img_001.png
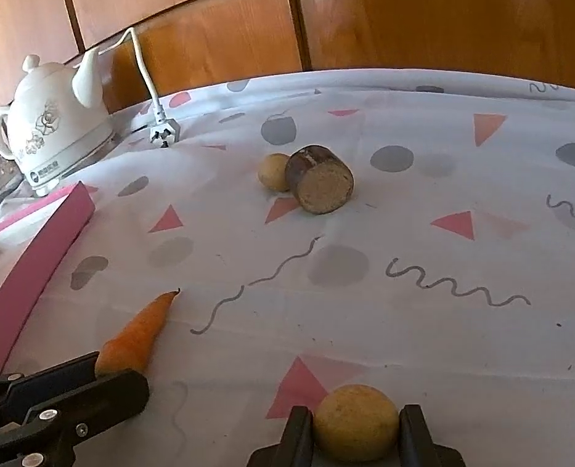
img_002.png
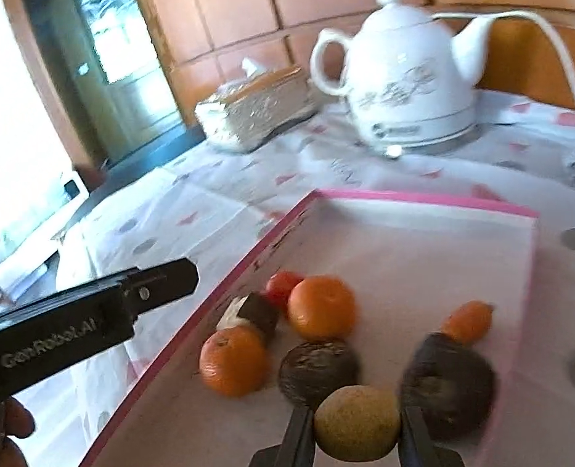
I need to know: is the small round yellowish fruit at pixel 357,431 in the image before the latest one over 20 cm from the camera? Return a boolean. False
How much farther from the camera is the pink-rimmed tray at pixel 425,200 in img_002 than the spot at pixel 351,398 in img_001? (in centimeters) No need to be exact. 17
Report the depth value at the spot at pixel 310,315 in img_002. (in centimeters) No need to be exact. 20
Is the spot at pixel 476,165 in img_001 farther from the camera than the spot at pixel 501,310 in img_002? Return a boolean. True
